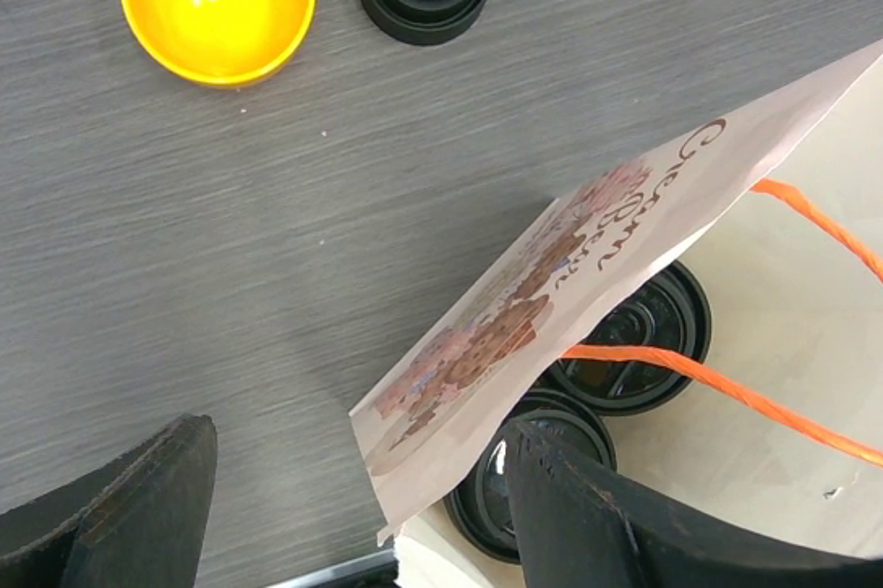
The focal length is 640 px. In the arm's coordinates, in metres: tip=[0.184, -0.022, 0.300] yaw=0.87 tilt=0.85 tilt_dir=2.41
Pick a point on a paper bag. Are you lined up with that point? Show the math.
Paper bag: pixel (801, 313)
Where the gripper would land if lowered vertically: (343, 365)
Error right in the image ≈ 0.213 m
Error up in the image ≈ 0.032 m
Image right, in the arm's axes = (cos(yaw), sin(yaw)) = (cos(0.87), sin(0.87)) = (0.645, 0.764)
Image up, in the arm's axes = (-sin(yaw), cos(yaw)) = (-0.764, 0.645)
Move = error right * image right + error up * image up = 0.213 * (0.645, 0.764) + 0.032 * (-0.764, 0.645) = (0.113, 0.183) m
New position = tip + move = (0.184, -0.022) + (0.113, 0.183) = (0.297, 0.161) m
Length of the move = sqrt(0.113^2 + 0.183^2) = 0.215 m
Lined up (within 0.02 m)? 0.215 >= 0.02, so no
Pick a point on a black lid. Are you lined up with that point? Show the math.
Black lid: pixel (423, 0)
Where the gripper would land if lowered vertically: (343, 365)
Error right in the image ≈ 0.048 m
Error up in the image ≈ 0.228 m
Image right, in the arm's axes = (cos(yaw), sin(yaw)) = (cos(0.87), sin(0.87)) = (0.645, 0.764)
Image up, in the arm's axes = (-sin(yaw), cos(yaw)) = (-0.764, 0.645)
Move = error right * image right + error up * image up = 0.048 * (0.645, 0.764) + 0.228 * (-0.764, 0.645) = (-0.143, 0.184) m
New position = tip + move = (0.184, -0.022) + (-0.143, 0.184) = (0.041, 0.162) m
Length of the move = sqrt((-0.143)^2 + 0.184^2) = 0.233 m
Lined up (within 0.02 m)? 0.233 >= 0.02, so no
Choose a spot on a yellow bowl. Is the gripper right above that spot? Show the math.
Yellow bowl: pixel (221, 20)
Where the gripper would land if lowered vertically: (343, 365)
Error right in the image ≈ -0.079 m
Error up in the image ≈ 0.220 m
Image right, in the arm's axes = (cos(yaw), sin(yaw)) = (cos(0.87), sin(0.87)) = (0.645, 0.764)
Image up, in the arm's axes = (-sin(yaw), cos(yaw)) = (-0.764, 0.645)
Move = error right * image right + error up * image up = -0.079 * (0.645, 0.764) + 0.220 * (-0.764, 0.645) = (-0.219, 0.082) m
New position = tip + move = (0.184, -0.022) + (-0.219, 0.082) = (-0.035, 0.060) m
Length of the move = sqrt((-0.219)^2 + 0.082^2) = 0.234 m
Lined up (within 0.02 m)? 0.234 >= 0.02, so no
